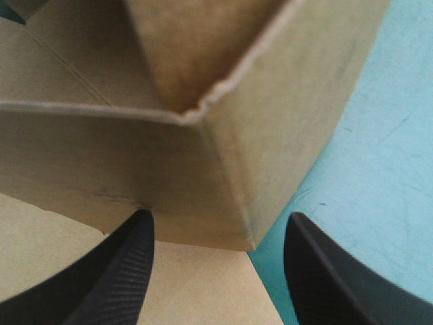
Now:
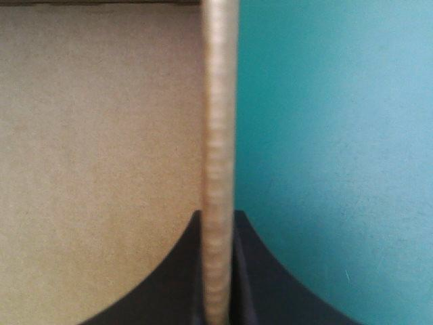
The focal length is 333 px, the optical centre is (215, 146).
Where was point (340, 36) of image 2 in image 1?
out of view
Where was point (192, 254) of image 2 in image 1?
on the gripper
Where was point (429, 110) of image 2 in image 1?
out of view
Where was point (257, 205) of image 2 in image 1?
out of view
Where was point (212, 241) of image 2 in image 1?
moved
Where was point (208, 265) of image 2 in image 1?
moved
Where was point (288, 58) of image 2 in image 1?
out of view
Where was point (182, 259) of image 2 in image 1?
on the gripper
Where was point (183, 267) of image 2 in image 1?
on the gripper
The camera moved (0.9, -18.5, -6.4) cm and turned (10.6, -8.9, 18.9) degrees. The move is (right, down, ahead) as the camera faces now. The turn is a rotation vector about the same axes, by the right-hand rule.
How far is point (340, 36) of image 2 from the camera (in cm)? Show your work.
In image 1: out of view, so can't triangulate
Depth ≈ 39.7 cm
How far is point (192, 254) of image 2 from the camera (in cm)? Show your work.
In image 1: it moves with the camera, so can't triangulate
Depth ≈ 8.8 cm
